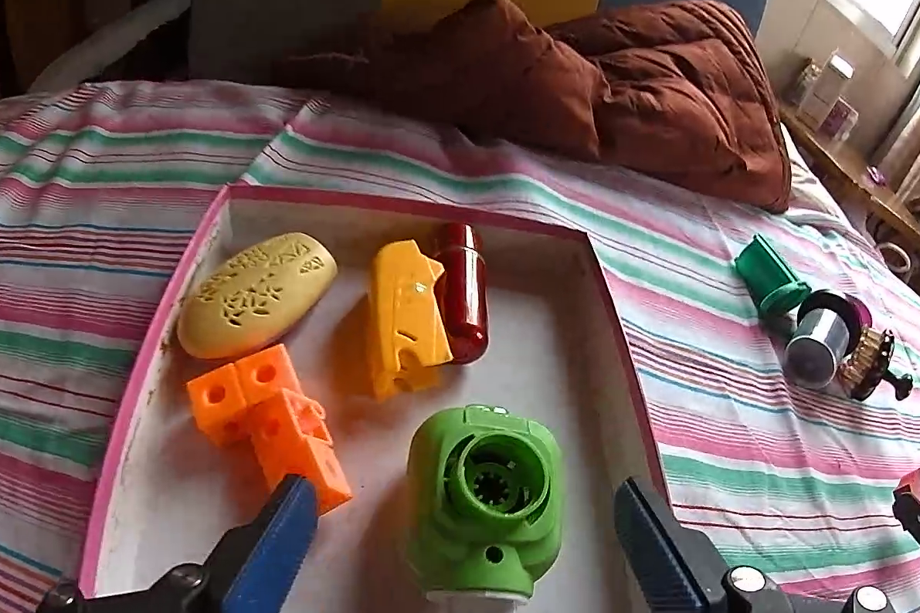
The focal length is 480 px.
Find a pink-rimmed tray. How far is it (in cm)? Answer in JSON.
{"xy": [605, 310], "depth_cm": 21.2}
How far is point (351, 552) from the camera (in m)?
0.148
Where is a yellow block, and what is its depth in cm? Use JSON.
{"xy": [403, 319], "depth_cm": 18.0}
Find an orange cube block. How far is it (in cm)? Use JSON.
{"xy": [268, 419], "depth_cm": 14.6}
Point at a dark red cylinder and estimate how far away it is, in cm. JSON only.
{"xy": [463, 292], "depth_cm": 19.7}
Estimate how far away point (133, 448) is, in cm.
13.2
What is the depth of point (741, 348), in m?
0.276
